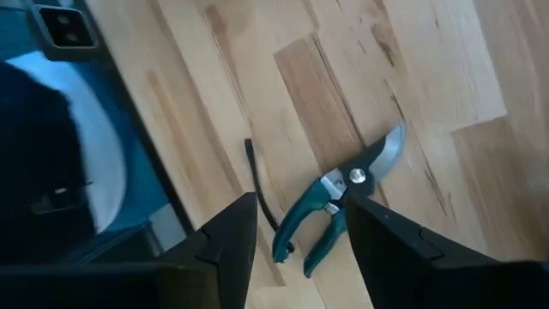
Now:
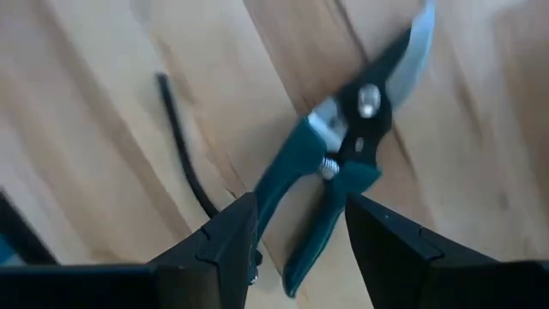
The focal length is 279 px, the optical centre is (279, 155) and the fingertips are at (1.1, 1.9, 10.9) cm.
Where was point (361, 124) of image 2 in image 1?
[354, 185]
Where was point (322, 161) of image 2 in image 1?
[328, 204]
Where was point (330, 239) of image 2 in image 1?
[335, 245]
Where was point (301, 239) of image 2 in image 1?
[317, 244]
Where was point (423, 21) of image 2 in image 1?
[394, 135]
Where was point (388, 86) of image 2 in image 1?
[370, 168]
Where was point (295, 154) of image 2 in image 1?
[312, 196]
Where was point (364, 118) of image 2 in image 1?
[355, 182]
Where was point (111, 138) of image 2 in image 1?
[222, 166]
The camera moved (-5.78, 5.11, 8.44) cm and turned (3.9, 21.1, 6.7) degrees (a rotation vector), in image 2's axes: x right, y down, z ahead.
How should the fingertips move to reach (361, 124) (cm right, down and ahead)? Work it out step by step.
In image 1: (354, 185)
Lens distortion: small
With the camera's turn undone = (354, 185) rotated by (-3.9, -21.1, -6.7) degrees = (254, 200)
Parallax in x = 254 − 361 = -107 px
Pixels from centre = 254 − 279 = -25 px
Depth = (focal length × move right − pixels from centre × move ahead) / parallax = (279 × (-5.78) − (-25) × 8.44) / (-107) = (-1612.62 − (-211)) / (-107) = -1401.62 / (-107) = 13.1 cm
Right of the camera = (x − centre x) × depth / focal length = (361 − 279) × 13.1 / 279 = 3.9 cm
Down from the camera = (y − centre y) × depth / focal length = (124 − 155) × 13.1 / 279 = -1.5 cm
Offset = (right, down, depth) − fingertips = (3.9, -1.5, 13.1) − (1.1, 1.9, 10.9) = (2.8, -3.4, 2.2) cm
Between the fingers? no
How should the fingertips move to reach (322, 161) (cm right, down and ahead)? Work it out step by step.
In image 1: (328, 204)
Lens distortion: small
With the camera's turn undone = (328, 204) rotated by (-3.9, -21.1, -6.7) degrees = (231, 224)
Parallax in x = 231 − 322 = -91 px
Pixels from centre = 231 − 279 = -48 px
Depth = (focal length × move right − pixels from centre × move ahead) / parallax = (279 × (-5.78) − (-48) × 8.44) / (-91) = (-1612.62 − (-405.12)) / (-91) = -1207.5 / (-91) = 13.3 cm
Right of the camera = (x − centre x) × depth / focal length = (322 − 279) × 13.3 / 279 = 2.0 cm
Down from the camera = (y − centre y) × depth / focal length = (161 − 155) × 13.3 / 279 = 0.3 cm
Offset = (right, down, depth) − fingertips = (2.0, 0.3, 13.3) − (1.1, 1.9, 10.9) = (0.9, -1.6, 2.4) cm
Between the fingers? no
